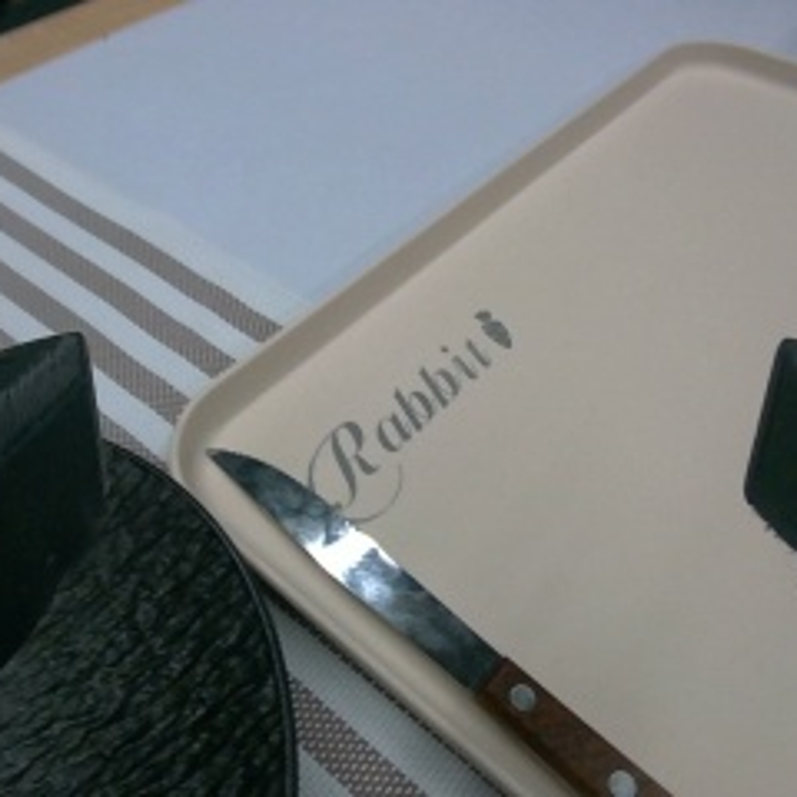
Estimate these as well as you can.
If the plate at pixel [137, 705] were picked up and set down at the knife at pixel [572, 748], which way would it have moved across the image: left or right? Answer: right
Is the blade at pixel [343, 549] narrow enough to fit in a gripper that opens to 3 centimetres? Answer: yes
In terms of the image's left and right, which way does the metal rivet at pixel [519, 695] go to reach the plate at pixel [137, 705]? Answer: left
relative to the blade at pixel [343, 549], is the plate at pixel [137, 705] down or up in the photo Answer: down
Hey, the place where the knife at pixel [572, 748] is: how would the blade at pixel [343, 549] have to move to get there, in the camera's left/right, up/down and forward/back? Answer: right: 5.6 centimetres; down: 4.0 centimetres; back: 3.5 centimetres
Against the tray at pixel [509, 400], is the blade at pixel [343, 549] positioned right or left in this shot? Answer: left
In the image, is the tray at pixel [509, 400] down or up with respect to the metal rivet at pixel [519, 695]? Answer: up
